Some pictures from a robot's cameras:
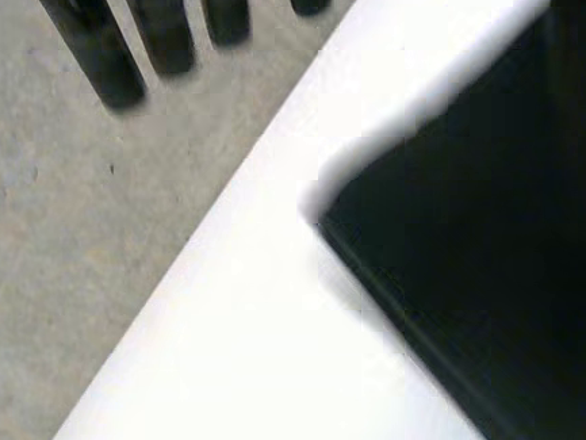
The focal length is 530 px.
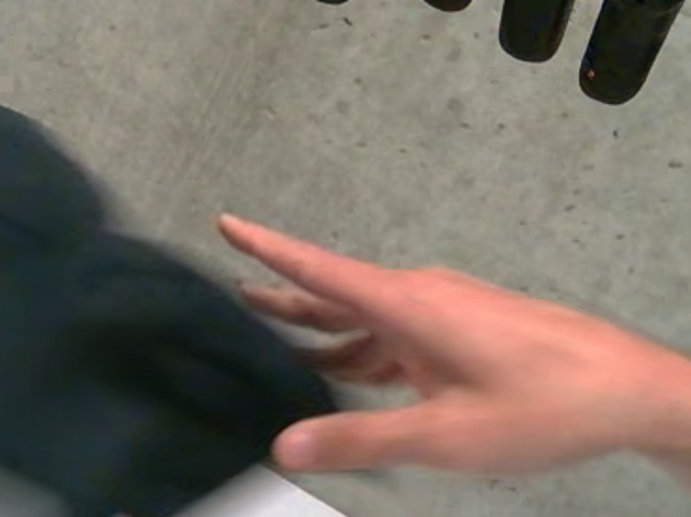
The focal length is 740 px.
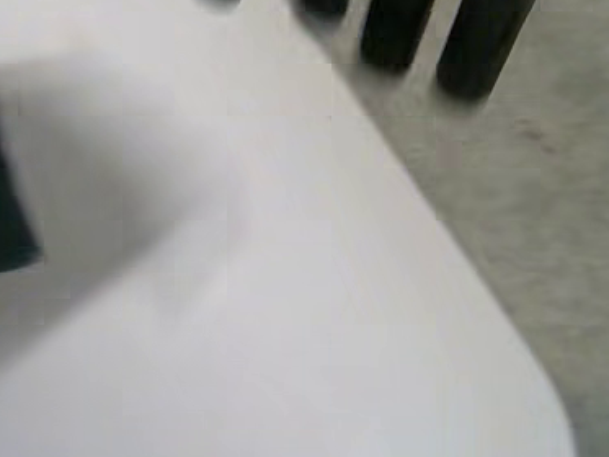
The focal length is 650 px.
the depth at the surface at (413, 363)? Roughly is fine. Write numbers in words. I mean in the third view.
forty-nine centimetres
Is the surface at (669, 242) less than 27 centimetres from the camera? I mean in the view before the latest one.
no
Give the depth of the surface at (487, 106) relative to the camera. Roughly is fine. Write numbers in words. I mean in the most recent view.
fifty-seven centimetres
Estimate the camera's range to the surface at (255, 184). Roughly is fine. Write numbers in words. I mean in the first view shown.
forty-seven centimetres
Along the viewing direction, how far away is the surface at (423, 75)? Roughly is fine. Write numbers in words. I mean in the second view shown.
sixty-nine centimetres
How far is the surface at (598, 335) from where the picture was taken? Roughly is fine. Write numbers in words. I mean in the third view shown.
sixty-two centimetres
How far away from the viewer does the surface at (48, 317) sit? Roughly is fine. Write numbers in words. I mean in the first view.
fifty-two centimetres
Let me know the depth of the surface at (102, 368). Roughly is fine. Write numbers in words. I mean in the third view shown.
thirty centimetres
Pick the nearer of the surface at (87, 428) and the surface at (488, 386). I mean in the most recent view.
the surface at (87, 428)
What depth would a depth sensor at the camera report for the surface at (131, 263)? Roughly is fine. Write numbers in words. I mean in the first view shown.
fifty-three centimetres
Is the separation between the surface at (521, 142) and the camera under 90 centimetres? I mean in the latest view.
yes
